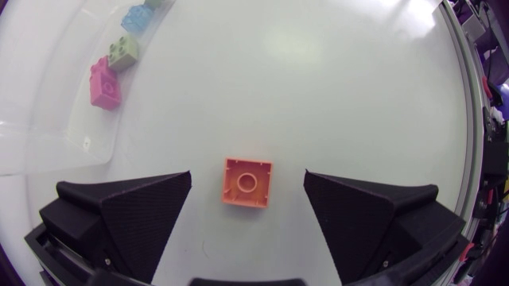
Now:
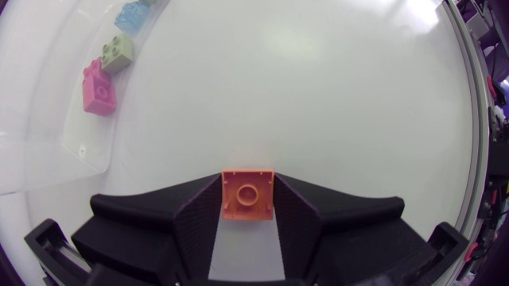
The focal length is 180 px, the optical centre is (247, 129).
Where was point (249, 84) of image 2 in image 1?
[243, 82]
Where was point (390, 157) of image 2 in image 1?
[378, 152]
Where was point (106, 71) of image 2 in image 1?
[113, 68]
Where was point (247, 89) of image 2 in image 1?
[241, 86]
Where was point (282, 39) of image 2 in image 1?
[275, 41]
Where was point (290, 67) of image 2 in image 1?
[281, 67]
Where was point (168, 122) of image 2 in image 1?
[169, 116]
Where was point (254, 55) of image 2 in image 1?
[248, 56]
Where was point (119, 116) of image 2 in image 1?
[124, 110]
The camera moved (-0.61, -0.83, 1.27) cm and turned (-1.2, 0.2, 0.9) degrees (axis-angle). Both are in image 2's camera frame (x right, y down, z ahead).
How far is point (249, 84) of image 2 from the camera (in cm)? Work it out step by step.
In image 1: (243, 82)
Lens distortion: small
Without the rotation = (243, 82) rotated by (1.2, -0.2, -0.9) degrees = (242, 78)
Shift in x = 242 − 249 = -7 px, too small to triangulate
Depth by eye ≈ 13.4 cm
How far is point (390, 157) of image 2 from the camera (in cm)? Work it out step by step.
In image 1: (378, 152)
Lens distortion: too large to triangulate
Depth by eye ≈ 11.5 cm
